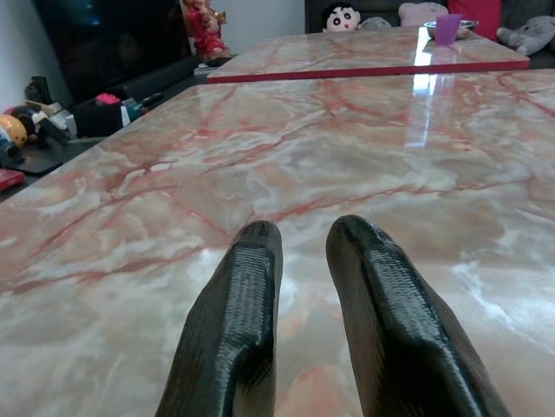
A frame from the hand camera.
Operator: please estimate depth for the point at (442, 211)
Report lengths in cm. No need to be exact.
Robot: 33 cm.
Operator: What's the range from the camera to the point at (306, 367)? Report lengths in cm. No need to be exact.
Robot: 21 cm.
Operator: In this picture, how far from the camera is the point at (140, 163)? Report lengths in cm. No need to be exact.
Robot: 50 cm.
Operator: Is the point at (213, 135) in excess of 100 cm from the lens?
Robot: No.
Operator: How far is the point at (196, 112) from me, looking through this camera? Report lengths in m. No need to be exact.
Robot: 0.70 m.
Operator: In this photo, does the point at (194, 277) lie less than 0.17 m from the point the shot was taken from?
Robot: No.
